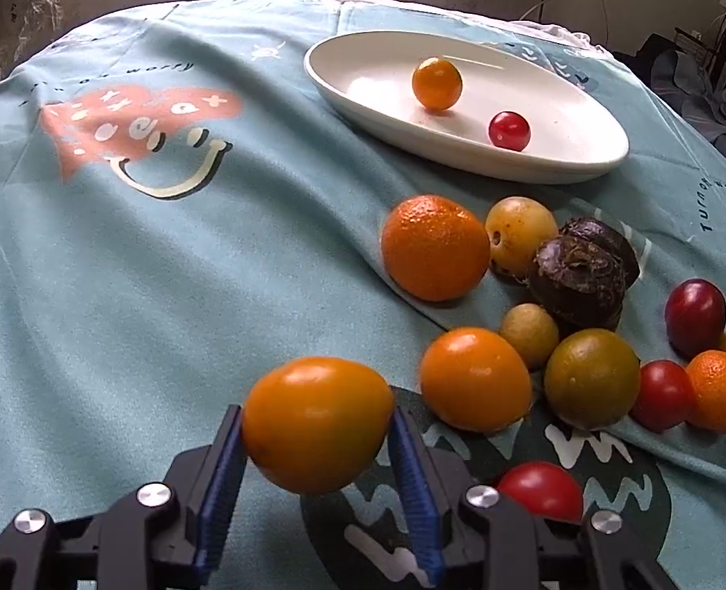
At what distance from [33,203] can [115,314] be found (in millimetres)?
105

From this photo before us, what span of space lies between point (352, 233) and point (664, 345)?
175mm

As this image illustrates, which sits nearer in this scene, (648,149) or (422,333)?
(422,333)

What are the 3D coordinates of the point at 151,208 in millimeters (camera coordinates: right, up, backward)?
(-105, 44, -192)

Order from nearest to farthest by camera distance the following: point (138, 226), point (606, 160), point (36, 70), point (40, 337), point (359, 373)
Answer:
point (359, 373) < point (40, 337) < point (138, 226) < point (606, 160) < point (36, 70)

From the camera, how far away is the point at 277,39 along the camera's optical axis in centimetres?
36.0

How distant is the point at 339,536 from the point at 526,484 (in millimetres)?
58

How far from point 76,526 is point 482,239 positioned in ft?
0.549

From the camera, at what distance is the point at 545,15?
0.982 meters

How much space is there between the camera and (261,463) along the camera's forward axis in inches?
3.93

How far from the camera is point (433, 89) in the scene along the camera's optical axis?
27.9 centimetres

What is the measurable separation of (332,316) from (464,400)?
0.210 feet

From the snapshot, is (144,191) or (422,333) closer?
(422,333)

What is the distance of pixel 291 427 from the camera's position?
0.097 m

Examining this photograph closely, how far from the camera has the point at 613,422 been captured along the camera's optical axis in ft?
0.452

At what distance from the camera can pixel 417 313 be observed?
0.177 metres

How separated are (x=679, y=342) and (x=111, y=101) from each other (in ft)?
1.320

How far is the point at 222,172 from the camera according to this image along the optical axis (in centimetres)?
21.5

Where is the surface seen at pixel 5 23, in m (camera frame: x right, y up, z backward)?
(-0.913, 0.746, -0.648)

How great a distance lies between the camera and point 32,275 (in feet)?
0.503

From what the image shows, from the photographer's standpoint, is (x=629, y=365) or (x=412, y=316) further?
(x=412, y=316)

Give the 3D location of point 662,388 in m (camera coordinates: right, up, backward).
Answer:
(0.125, -0.037, -0.141)

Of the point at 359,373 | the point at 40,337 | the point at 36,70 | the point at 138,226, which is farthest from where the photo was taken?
the point at 36,70
